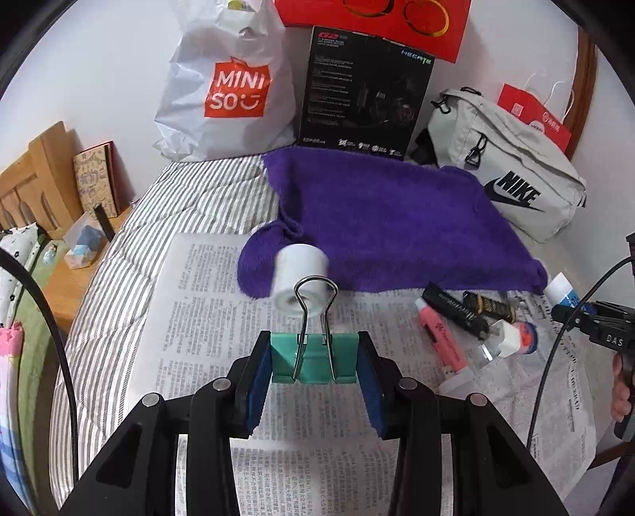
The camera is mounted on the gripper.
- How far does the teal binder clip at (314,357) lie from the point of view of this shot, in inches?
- Its depth is about 4 inches.
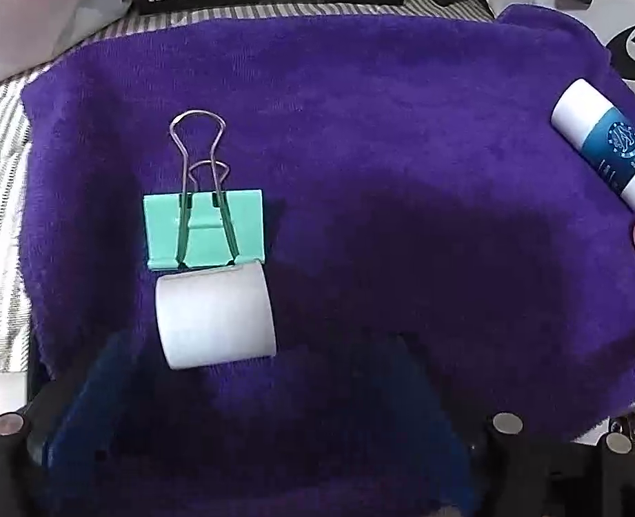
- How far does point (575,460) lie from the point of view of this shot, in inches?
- Its depth is about 3 inches.
